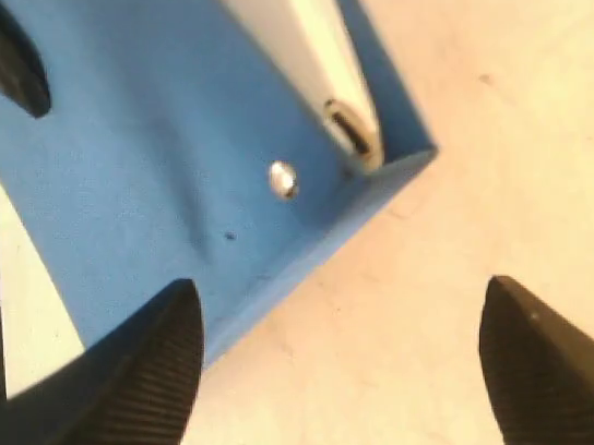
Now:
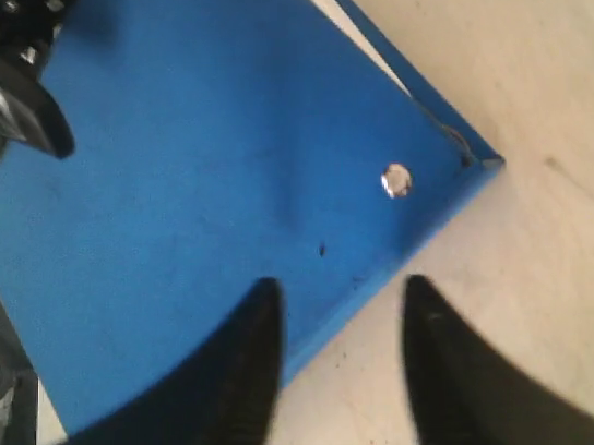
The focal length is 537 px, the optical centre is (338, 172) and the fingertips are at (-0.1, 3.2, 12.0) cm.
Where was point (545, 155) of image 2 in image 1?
[481, 72]
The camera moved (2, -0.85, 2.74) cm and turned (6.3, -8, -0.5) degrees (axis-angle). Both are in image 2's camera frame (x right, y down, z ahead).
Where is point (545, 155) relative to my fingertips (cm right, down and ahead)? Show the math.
In image 1: (481, 72)
Lens distortion: small
With the camera's turn undone = (481, 72) rotated by (-6.3, 8, 0.5) degrees = (563, 130)
Shift in y = 130 - 155 = -25 px
Pixels from centre = 130 - 172 = -42 px
Depth = (focal length * move down - pixels from centre * move ahead) / shift = (537 * (-0.85) - (-42) * 2.74) / (-25) = (-456.45 - (-115.08)) / (-25) = -341.37 / (-25) = 13.7 cm
Right of the camera = (x - centre x) * depth / focal length = (545 - 338) * 13.7 / 537 = 5.3 cm
Down from the camera = (y - centre y) * depth / focal length = (155 - 172) * 13.7 / 537 = -0.4 cm
From the fingertips = (right, down, depth) - fingertips = (5.3, -0.4, 13.7) - (-0.1, 3.2, 12.0) = (5.4, -3.6, 1.7) cm
Between the fingers? no
